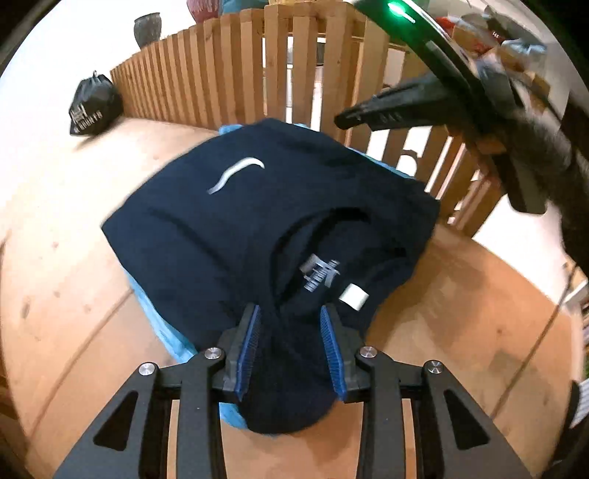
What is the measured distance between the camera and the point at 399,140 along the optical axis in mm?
242

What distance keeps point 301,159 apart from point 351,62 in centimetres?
16.2

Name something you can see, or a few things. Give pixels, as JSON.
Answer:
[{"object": "tabletop", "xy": [66, 206]}]

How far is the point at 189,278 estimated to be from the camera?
0.512 ft

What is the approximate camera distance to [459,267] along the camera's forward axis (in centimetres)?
24.1

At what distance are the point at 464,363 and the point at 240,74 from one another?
526mm

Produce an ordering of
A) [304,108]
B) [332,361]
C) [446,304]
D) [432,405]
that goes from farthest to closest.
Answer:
1. [304,108]
2. [446,304]
3. [332,361]
4. [432,405]

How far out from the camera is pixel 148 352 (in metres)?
0.171

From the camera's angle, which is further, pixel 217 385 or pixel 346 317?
pixel 346 317

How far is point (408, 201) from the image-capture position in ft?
0.695

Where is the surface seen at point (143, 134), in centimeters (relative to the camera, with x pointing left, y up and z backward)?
(40.6, 31.2, -46.2)

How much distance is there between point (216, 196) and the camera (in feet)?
0.670

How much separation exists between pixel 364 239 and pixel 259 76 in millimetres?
323

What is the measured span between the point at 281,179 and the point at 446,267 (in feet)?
0.750

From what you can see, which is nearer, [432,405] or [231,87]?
[432,405]

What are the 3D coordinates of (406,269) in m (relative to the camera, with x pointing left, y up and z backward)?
(-0.103, -0.019, -0.186)

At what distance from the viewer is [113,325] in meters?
0.180

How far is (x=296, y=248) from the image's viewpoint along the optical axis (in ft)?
0.581
